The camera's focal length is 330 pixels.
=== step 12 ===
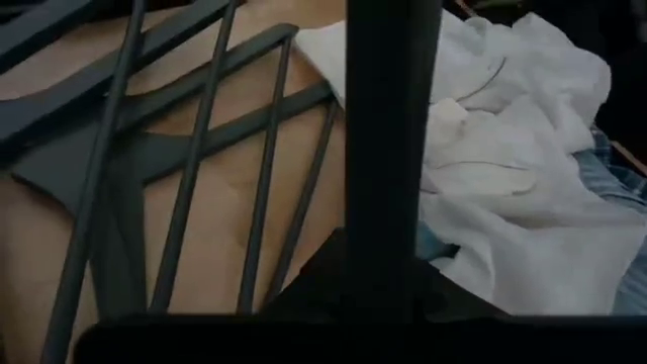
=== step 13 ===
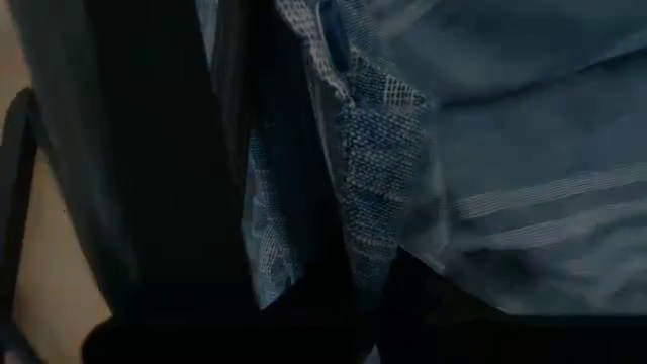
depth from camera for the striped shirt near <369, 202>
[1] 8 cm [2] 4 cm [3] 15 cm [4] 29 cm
1

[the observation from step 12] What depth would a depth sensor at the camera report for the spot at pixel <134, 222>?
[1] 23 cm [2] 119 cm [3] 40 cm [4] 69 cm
1

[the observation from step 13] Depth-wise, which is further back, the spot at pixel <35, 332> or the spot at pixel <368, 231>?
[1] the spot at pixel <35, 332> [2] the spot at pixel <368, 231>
1

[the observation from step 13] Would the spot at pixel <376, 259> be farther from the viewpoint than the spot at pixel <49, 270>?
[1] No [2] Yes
1

